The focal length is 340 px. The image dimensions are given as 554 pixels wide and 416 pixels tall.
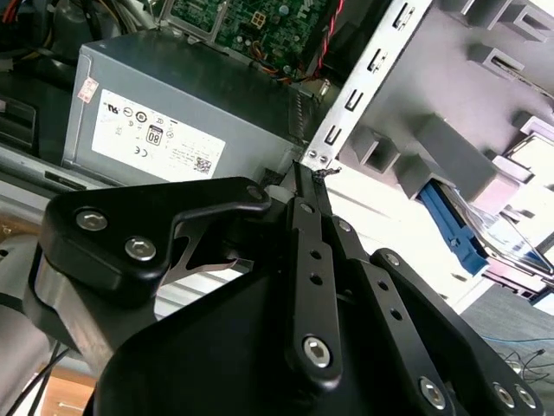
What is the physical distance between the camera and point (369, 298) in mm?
86

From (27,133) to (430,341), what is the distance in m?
0.249

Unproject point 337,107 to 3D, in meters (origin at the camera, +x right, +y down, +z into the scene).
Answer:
(0.033, -0.053, 0.183)

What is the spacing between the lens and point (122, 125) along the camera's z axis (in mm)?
209

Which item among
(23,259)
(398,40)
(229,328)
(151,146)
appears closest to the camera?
(229,328)

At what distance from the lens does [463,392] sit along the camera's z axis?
0.267 feet

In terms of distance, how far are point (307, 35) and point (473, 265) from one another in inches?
9.25

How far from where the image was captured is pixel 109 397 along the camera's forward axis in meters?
0.051

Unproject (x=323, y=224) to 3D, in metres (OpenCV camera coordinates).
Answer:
(0.017, 0.007, 0.127)

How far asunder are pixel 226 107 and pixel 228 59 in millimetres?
133

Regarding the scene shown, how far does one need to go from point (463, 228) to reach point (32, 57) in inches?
16.39

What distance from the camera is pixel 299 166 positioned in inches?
6.27

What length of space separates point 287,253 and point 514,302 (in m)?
1.948

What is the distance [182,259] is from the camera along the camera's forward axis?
0.315 feet

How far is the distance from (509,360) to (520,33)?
6.905 feet

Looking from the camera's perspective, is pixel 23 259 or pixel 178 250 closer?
pixel 178 250

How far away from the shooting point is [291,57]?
0.315 meters

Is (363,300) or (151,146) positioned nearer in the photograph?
(363,300)

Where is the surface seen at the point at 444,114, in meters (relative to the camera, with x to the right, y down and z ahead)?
(0.173, -0.093, 0.348)

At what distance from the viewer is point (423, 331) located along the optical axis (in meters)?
0.097

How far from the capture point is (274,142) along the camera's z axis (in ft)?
0.692

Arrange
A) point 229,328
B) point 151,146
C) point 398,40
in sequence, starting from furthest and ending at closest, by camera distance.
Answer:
1. point 151,146
2. point 398,40
3. point 229,328
